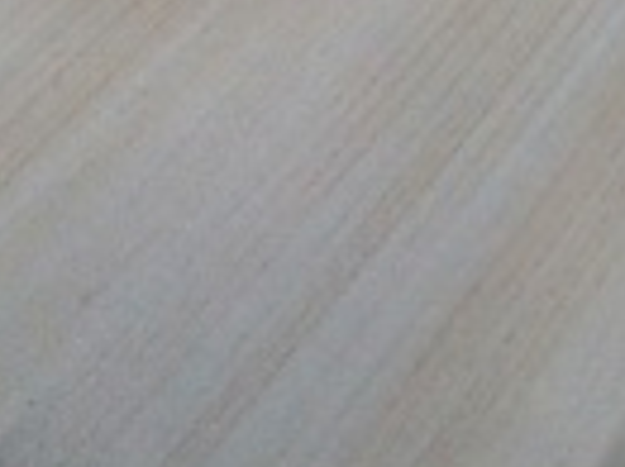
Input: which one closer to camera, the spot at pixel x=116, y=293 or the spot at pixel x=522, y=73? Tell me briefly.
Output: That's the spot at pixel x=116, y=293.
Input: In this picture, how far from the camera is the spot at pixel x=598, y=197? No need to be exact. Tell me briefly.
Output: Somewhere near 13 cm.
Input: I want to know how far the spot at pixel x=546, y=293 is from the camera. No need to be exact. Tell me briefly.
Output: I'd say 12 cm.
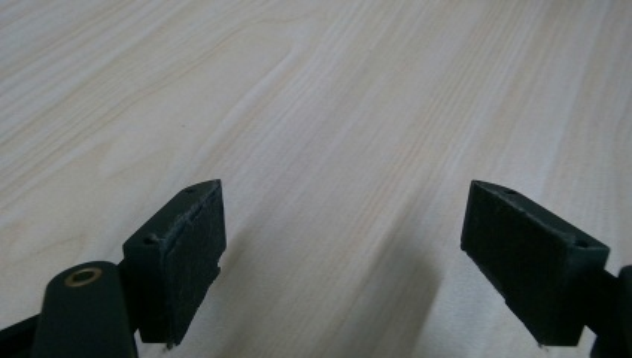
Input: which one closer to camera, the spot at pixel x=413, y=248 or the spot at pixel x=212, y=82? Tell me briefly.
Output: That's the spot at pixel x=413, y=248.
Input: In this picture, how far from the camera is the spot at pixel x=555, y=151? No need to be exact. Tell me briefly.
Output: Somewhere near 14 cm.
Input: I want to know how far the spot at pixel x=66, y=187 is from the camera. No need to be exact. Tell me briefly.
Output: I'd say 12 cm.
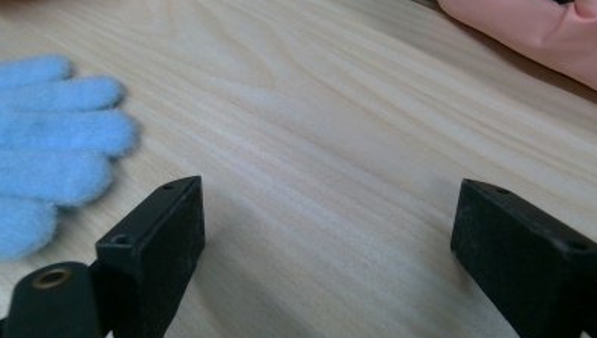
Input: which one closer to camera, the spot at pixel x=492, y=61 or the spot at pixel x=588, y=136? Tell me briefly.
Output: That's the spot at pixel x=588, y=136.
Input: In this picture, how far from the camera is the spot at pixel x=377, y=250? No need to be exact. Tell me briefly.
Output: Somewhere near 10 cm.
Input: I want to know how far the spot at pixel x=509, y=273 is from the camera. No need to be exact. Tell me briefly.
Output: I'd say 7 cm.
